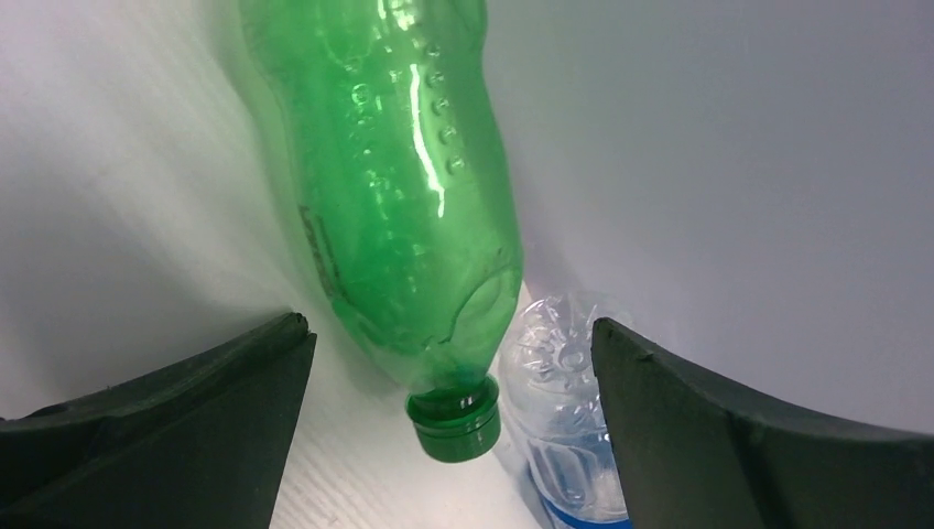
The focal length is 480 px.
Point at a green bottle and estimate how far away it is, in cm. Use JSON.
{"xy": [371, 63], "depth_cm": 10.3}
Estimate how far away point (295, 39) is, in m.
0.104
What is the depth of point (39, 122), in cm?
10.3
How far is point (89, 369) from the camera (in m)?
0.113
